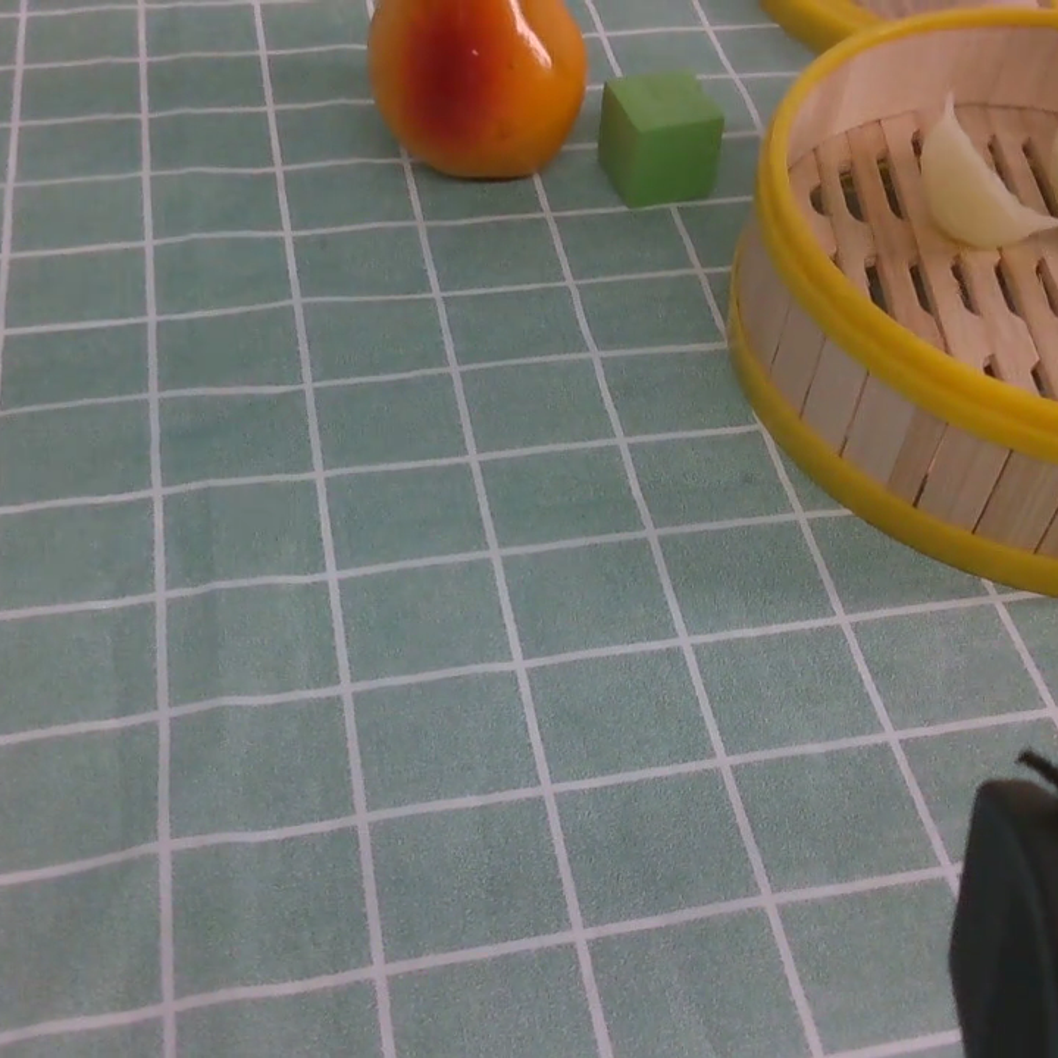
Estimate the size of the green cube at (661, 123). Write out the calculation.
Actual size ≈ 4.8 cm
Endpoints: (661, 74), (661, 203)
Size in the image = 203 - 74 = 129 px
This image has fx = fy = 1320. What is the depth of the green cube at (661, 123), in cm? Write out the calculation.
Depth = focal length × actual size / size in the image = 1320 × 4.8 / 129 = 49.1 cm
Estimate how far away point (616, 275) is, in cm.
47.3
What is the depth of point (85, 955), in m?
0.309
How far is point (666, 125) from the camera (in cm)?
47.8
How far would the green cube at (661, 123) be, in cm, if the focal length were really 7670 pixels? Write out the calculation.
Depth = focal length × actual size / size in the image = 7670 × 4.8 / 129 = 285.4 cm
